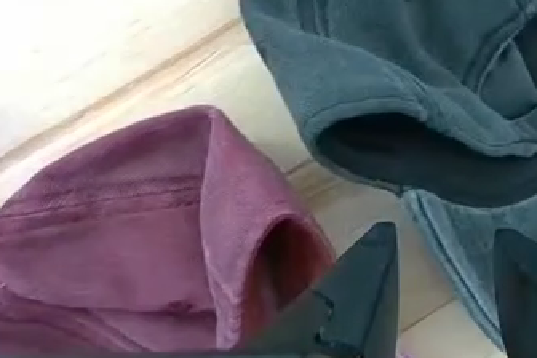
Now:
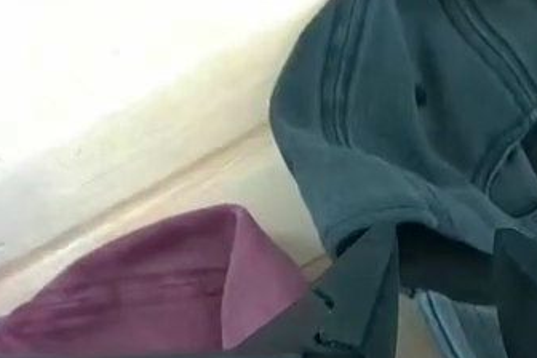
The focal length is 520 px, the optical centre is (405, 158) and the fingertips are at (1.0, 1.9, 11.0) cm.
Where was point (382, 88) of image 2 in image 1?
out of view
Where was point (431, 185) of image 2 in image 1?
[420, 82]
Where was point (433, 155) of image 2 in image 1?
[423, 53]
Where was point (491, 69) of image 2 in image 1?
out of view
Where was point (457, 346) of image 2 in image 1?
[447, 244]
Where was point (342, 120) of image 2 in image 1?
[322, 14]
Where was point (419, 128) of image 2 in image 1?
[406, 24]
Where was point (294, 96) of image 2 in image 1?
out of view
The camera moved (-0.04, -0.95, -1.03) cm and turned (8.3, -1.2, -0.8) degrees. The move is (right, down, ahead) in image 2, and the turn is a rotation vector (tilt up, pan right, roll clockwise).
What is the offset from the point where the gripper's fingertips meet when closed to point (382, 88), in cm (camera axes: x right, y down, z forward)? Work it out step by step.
Match in image 1: out of view, so can't triangulate
Depth ≈ 18.9 cm
Right of the camera = (x - centre x) × depth / focal length = (382 - 405) × 18.9 / 520 = -0.8 cm
Down from the camera = (y - centre y) × depth / focal length = (88 - 158) × 18.9 / 520 = -2.5 cm
From the fingertips = (right, down, depth) - fingertips = (-0.8, -2.5, 18.9) - (1.0, 1.9, 11.0) = (-1.8, -4.4, 7.9) cm
Would closing now pinch that exact spot? no
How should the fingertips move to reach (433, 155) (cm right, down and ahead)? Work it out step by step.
Match in image 1: (423, 53)
Lens distortion: small
Corrected for the turn = (423, 53) rotated by (-8.3, 1.2, 0.8) degrees = (434, 130)
Shift in y = 130 - 155 = -25 px
Pixels from centre = 130 - 158 = -28 px
Depth = (focal length × move down - pixels from centre × move ahead) / shift = (520 × (-0.95) - (-28) × (-1.03)) / (-25) = (-494 - 28.84) / (-25) = -522.84 / (-25) = 20.9 cm
Right of the camera = (x - centre x) × depth / focal length = (433 - 405) × 20.9 / 520 = 1.1 cm
Down from the camera = (y - centre y) × depth / focal length = (155 - 158) × 20.9 / 520 = -0.1 cm
From the fingertips = (right, down, depth) - fingertips = (1.1, -0.1, 20.9) - (1.0, 1.9, 11.0) = (0.1, -2.0, 9.9) cm
Would closing now pinch that exact spot? no
